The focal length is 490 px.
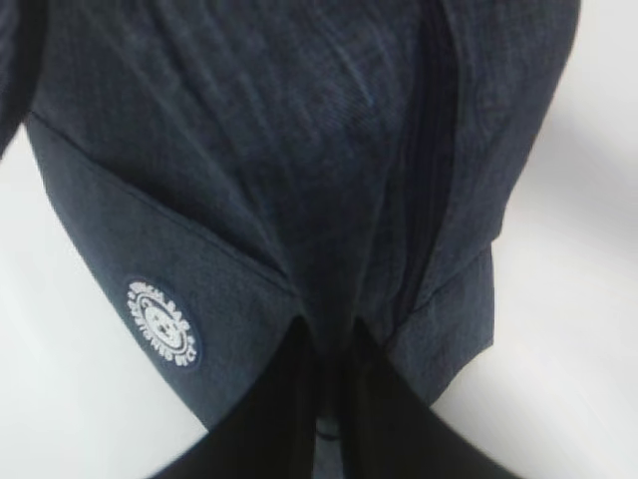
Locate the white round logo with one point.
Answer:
(162, 324)

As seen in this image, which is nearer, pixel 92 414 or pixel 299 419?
pixel 299 419

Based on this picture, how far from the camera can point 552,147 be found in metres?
0.237

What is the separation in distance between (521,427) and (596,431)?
0.084 ft

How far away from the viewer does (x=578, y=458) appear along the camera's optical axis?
173mm

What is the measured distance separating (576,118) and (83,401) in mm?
259

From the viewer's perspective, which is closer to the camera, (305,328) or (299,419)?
(299,419)

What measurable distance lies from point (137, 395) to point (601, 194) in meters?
0.219

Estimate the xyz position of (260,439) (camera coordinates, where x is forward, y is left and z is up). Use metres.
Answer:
(0.070, 0.008, -0.031)

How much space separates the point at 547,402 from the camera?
0.599ft

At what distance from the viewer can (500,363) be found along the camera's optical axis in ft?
0.626

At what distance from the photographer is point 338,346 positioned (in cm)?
9.9

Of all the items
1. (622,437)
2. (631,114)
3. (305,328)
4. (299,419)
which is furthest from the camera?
(631,114)

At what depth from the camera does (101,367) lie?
0.690ft

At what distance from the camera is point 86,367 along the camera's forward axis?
0.211 m

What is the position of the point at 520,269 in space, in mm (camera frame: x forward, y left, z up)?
(208, -85, -20)

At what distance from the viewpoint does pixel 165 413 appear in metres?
0.198

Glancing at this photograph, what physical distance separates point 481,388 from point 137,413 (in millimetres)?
136
